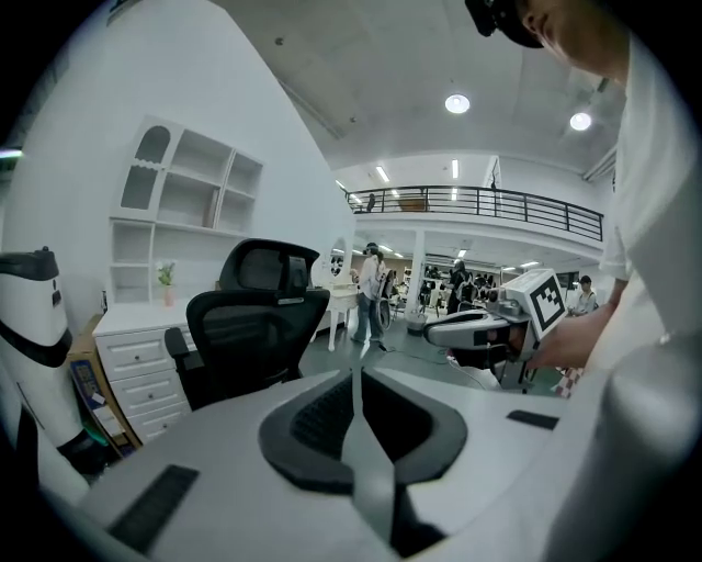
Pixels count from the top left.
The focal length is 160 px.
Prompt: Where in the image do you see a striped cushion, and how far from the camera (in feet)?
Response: I can't see the striped cushion here.

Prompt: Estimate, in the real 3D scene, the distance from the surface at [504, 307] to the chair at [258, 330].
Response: Looks like 1.9 ft.

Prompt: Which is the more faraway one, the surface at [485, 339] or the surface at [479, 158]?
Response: My answer is the surface at [479, 158].

